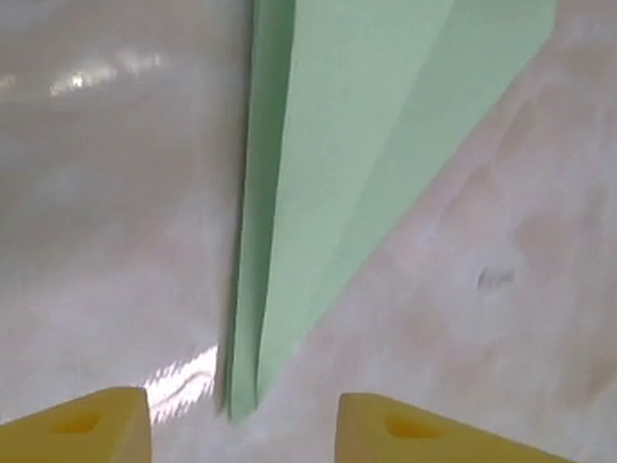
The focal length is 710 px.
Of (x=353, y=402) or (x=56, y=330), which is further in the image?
(x=56, y=330)

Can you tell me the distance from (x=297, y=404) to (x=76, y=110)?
82 mm

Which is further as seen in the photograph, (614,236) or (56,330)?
(614,236)

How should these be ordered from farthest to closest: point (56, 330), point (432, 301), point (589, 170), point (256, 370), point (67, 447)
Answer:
point (589, 170) > point (432, 301) > point (256, 370) > point (56, 330) > point (67, 447)

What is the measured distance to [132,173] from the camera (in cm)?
13.1

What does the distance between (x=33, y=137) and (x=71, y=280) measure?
0.088 ft

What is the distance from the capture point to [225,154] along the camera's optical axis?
142mm

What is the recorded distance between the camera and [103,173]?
127mm

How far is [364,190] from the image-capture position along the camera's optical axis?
16.5 centimetres

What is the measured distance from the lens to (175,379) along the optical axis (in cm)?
14.4

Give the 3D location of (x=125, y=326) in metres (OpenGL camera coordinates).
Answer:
(-0.035, -0.018, -0.135)

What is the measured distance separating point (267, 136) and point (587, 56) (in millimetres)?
111

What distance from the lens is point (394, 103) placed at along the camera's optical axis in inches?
6.55

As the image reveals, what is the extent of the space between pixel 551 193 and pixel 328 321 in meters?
0.082

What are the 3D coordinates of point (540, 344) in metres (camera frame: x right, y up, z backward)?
(0.066, -0.032, -0.213)

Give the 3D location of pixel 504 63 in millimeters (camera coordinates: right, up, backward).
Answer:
(51, 44, -186)

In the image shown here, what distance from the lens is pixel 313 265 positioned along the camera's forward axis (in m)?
0.160

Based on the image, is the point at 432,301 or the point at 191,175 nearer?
the point at 191,175

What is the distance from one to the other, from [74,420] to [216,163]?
0.070m

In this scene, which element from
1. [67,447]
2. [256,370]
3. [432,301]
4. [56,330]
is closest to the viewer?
[67,447]

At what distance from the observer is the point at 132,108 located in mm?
129

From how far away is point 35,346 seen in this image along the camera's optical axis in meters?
0.125

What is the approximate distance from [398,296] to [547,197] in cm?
5.9
